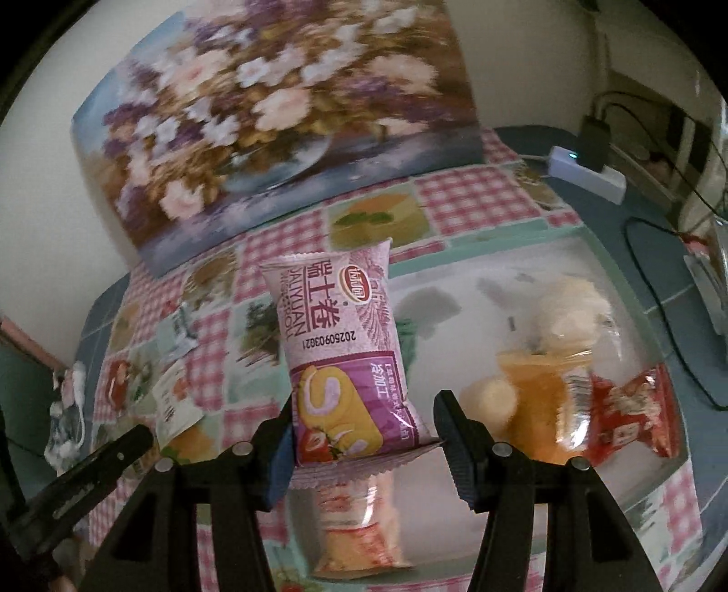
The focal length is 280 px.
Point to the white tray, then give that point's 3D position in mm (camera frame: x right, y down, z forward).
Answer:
[455, 292], at (74, -24, 230)

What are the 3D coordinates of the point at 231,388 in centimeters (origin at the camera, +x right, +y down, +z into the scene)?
(-13.5, 6.7, 24.7)

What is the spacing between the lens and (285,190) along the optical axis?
342 mm

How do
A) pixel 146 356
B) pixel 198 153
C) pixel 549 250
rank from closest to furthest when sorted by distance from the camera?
pixel 549 250 < pixel 198 153 < pixel 146 356

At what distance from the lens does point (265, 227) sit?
0.367 meters

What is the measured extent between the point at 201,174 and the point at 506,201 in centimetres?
40.2

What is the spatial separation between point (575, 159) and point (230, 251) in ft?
1.642

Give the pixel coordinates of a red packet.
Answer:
(632, 410)

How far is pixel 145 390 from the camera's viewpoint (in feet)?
0.926

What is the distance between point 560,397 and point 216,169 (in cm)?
44.3

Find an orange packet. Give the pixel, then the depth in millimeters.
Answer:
(541, 392), 136 millimeters

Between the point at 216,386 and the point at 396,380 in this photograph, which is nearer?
the point at 396,380

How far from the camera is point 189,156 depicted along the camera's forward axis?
0.928 ft

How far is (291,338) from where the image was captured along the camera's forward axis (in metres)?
0.096

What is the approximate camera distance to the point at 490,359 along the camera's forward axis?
0.194m

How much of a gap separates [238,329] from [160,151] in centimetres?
30.1

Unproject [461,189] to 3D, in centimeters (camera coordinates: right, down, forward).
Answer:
(11.2, -15.9, 30.1)

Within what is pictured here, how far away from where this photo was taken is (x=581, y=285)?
158mm

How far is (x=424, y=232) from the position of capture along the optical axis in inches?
10.98

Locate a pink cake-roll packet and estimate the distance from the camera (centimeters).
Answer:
[341, 360], 9.3 centimeters

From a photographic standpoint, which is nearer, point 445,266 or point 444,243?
point 445,266
